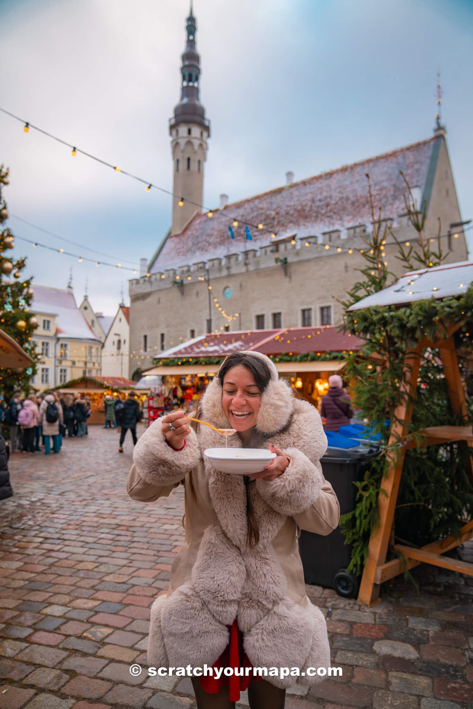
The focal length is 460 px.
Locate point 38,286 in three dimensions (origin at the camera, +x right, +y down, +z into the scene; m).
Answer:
(-18.47, -6.37, 43.03)

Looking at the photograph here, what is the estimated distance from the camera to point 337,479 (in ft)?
12.4

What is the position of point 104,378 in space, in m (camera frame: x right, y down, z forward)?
(-7.92, 1.46, 27.61)

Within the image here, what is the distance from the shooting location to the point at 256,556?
161 centimetres

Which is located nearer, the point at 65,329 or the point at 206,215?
the point at 206,215

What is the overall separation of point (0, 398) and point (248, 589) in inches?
413

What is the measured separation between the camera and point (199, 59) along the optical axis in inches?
1615

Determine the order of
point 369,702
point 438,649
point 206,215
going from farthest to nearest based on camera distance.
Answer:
point 206,215, point 438,649, point 369,702

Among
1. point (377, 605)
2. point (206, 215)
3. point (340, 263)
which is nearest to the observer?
point (377, 605)

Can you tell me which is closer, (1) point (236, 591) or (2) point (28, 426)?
(1) point (236, 591)

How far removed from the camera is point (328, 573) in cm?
381

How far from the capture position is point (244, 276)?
28.9 m

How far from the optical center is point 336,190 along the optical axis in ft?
90.3

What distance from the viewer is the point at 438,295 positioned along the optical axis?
131 inches

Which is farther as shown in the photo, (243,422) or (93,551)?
(93,551)

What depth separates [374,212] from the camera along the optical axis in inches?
961

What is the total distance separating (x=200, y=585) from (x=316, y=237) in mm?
24020

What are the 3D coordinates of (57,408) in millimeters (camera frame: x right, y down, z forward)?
(-4720, 1418, 12164)

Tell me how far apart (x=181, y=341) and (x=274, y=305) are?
8.30 m

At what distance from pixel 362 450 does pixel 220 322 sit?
26.7 metres

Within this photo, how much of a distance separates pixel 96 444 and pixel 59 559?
1051 centimetres

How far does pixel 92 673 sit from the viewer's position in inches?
103

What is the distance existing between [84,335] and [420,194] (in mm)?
31366
